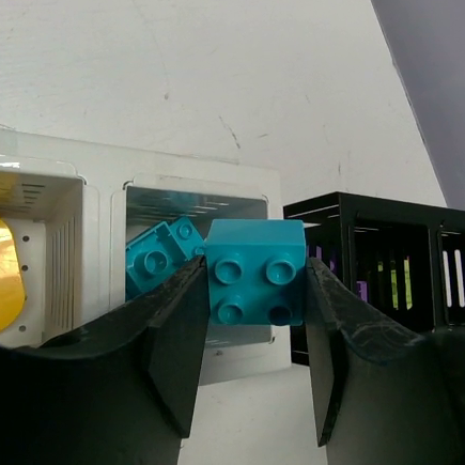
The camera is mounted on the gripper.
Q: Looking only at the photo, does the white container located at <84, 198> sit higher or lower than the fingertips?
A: higher
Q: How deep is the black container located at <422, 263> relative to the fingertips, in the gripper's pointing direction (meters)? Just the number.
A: 0.086
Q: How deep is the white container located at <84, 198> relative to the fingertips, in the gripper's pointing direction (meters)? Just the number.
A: 0.032
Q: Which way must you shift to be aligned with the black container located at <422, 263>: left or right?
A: right
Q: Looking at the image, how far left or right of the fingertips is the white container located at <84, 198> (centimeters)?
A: left: 7.1
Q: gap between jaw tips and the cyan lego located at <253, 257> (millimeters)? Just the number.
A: 15
